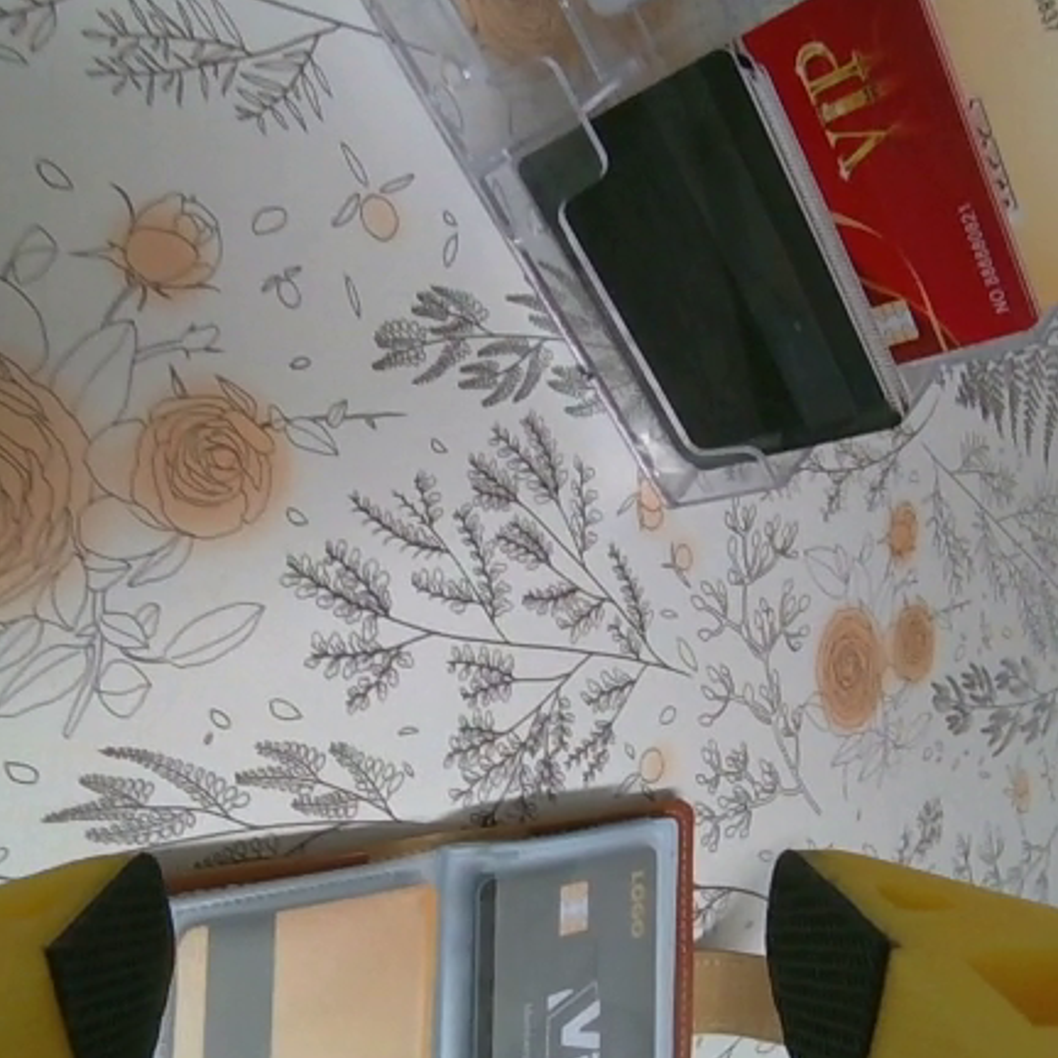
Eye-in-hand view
Starting from the centre of the picture, which direction leads away from the tan-and-grey card at (307, 1015), right or left?
Answer: right
Should a rope on the black card at (723, 263) be pulled rightwards to centre it in the frame?
Answer: no
If the red VIP card at (895, 157) had been mistakenly moved to exactly where the tan-and-grey card at (307, 1015) is, which way would it need to go back in the image, right or left?
Answer: right
Would turning the camera right reduce the error in centring the black card at (723, 263)?
Answer: yes
If the photo were a map with north at the top, would the black card at (723, 263) be north of the tan-and-grey card at (307, 1015)?
Answer: yes
